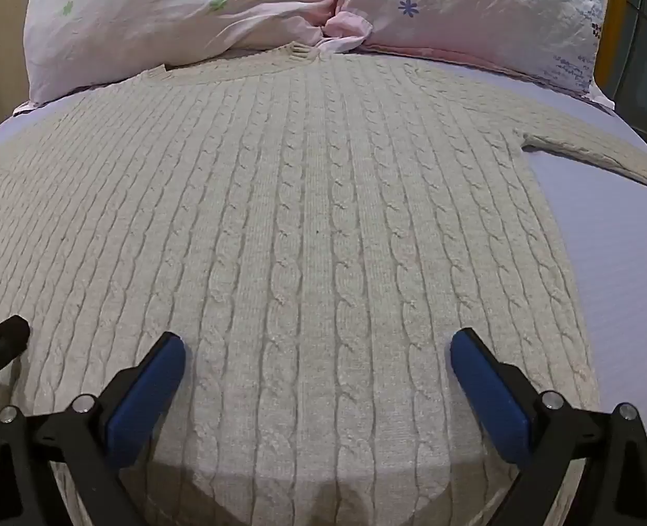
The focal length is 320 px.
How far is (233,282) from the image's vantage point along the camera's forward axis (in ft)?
0.470

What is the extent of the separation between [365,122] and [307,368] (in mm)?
189

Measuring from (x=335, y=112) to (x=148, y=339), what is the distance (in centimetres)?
21.1

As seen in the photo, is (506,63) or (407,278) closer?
(407,278)

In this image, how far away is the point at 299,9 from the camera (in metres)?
0.304

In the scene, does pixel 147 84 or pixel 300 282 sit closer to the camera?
pixel 300 282

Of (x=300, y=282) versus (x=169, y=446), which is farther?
(x=300, y=282)

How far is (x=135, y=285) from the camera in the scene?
139mm

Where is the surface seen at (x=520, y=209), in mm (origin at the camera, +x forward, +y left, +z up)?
(179, -130, 33)

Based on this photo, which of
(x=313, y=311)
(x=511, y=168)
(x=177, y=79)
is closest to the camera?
(x=313, y=311)

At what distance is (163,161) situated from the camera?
19.8cm

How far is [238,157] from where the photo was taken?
201 millimetres

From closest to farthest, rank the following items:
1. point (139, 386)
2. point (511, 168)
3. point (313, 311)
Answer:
point (139, 386), point (313, 311), point (511, 168)

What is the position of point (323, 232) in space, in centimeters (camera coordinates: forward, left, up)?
(16.2, 0.0, 1.5)

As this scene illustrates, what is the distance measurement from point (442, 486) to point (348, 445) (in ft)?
0.135

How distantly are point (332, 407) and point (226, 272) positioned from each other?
7.8 cm

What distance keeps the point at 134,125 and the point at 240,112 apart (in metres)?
0.104

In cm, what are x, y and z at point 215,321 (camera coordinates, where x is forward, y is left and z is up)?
(13.1, 4.6, -2.6)

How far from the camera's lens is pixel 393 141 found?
8.43 inches

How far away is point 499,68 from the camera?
0.354m

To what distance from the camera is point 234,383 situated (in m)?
0.117

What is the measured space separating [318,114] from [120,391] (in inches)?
9.04

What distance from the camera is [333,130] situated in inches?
8.67
